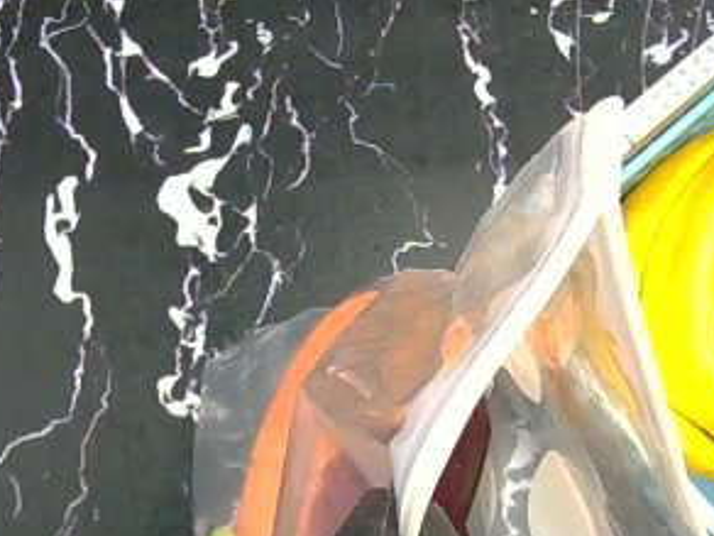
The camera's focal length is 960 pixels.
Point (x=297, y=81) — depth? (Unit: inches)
16.2 in
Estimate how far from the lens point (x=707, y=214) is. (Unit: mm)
318 mm
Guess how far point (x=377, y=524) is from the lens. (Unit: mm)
125 mm
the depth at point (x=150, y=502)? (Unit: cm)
36.6 cm
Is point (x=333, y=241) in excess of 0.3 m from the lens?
Yes
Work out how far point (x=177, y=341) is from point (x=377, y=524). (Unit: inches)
10.6 in
